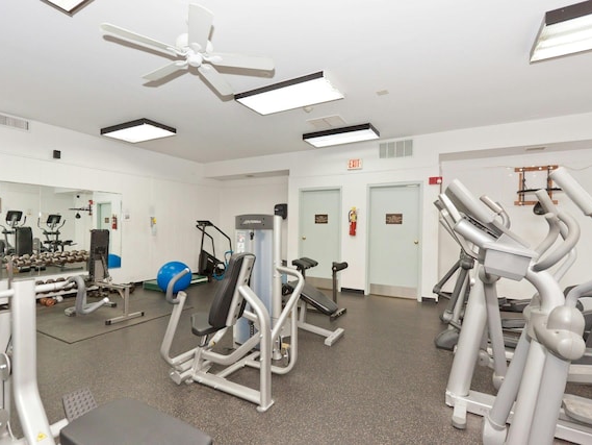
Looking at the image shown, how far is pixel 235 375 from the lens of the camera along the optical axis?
8.59ft

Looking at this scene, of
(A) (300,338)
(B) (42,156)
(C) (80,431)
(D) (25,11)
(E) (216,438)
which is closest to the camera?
(C) (80,431)

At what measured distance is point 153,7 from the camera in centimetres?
219

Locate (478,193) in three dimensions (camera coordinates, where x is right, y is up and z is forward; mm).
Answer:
(3169, 506, 5373)

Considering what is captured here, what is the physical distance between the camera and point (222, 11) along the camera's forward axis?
225cm

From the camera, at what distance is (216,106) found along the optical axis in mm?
4032

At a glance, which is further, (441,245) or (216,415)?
(441,245)

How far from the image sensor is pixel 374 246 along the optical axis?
19.3 ft

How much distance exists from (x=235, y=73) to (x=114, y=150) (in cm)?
391

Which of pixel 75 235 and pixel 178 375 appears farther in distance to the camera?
pixel 75 235

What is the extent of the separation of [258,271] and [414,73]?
2578 mm

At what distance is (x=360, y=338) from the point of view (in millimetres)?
3557

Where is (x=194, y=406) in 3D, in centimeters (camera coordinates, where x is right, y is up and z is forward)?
(-73, -132, 215)

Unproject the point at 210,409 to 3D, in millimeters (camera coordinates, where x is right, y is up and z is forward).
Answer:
(-606, -1319, 2136)

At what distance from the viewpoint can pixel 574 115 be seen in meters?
4.29

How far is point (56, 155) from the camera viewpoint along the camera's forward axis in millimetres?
4852

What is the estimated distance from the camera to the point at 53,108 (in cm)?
413

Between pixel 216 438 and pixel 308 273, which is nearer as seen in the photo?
pixel 216 438

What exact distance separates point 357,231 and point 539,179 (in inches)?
119

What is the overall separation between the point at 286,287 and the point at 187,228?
468cm

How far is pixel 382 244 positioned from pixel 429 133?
2104mm

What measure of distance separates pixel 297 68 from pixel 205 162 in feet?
16.7

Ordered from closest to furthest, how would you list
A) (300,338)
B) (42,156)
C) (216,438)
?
(216,438) < (300,338) < (42,156)
